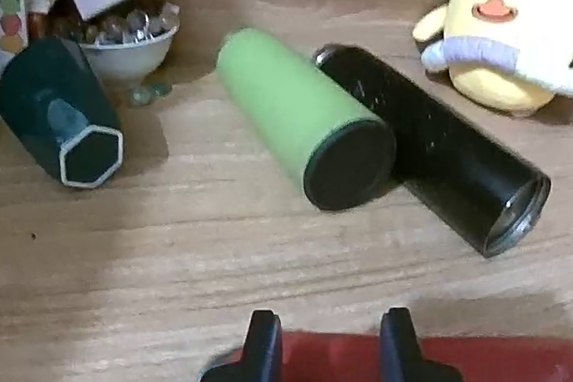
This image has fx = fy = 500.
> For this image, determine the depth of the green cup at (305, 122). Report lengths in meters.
I'd say 0.30 meters.
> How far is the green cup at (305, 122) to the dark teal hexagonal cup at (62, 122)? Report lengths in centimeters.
Just about 15 centimeters.
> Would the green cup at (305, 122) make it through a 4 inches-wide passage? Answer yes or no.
Yes.
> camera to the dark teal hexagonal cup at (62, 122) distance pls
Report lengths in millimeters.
Maybe 257 millimeters.
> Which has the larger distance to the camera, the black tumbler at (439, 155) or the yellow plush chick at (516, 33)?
The yellow plush chick is farther.
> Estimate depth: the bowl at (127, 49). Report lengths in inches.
The depth is 14 inches.
